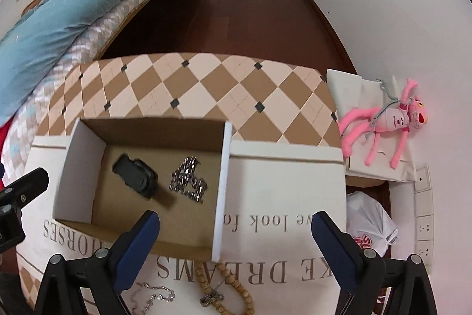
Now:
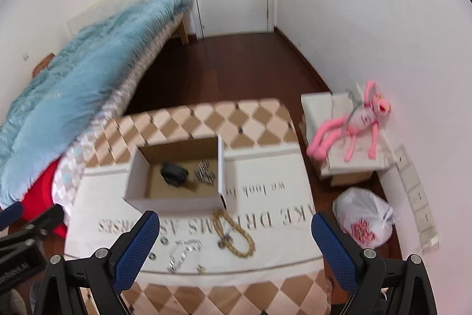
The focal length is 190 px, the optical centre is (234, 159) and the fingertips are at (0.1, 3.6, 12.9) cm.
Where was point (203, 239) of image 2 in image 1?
[178, 287]
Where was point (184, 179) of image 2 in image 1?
[153, 187]
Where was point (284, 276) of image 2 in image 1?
out of view
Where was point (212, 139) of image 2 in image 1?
[215, 123]
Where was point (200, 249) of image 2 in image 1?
[172, 299]
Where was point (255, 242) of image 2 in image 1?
[256, 302]
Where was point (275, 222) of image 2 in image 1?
[291, 276]
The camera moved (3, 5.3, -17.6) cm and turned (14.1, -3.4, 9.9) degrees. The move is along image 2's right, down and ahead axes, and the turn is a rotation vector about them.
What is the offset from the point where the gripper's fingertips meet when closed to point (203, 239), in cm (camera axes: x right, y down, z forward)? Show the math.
Same point in image 1: (178, 287)
Lens distortion: too large to triangulate
Estimated depth ≈ 31.1 cm
Right of the camera ≈ -5.5 cm
Down from the camera ≈ 14.1 cm
Offset = (right, down, depth) - fingertips = (-5.5, 14.1, 31.1) - (0.1, 3.6, 12.9) = (-5.6, 10.5, 18.2) cm
Would closing now pinch that exact spot? no
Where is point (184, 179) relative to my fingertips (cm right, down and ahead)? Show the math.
Same point in image 1: (153, 187)
Lens distortion: small
Corrected for the turn = (153, 187) rotated by (-14.1, 3.4, -9.9) degrees = (171, 250)
Disparity in y = 250 - 179 = 71 px
Pixels from centre = 250 - 159 = 91 px
Depth = (focal length × move down - pixels from centre × move ahead) / disparity = (190 × 5.3 - 91 × (-17.6)) / 71 = (1007 - (-1601.6)) / 71 = 2608.6 / 71 = 36.7 cm
Right of the camera ≈ -9.9 cm
Down from the camera ≈ 4.1 cm
Offset = (right, down, depth) - fingertips = (-9.9, 4.1, 36.7) - (0.1, 3.6, 12.9) = (-10.0, 0.5, 23.8) cm
Would closing now pinch that exact spot? no
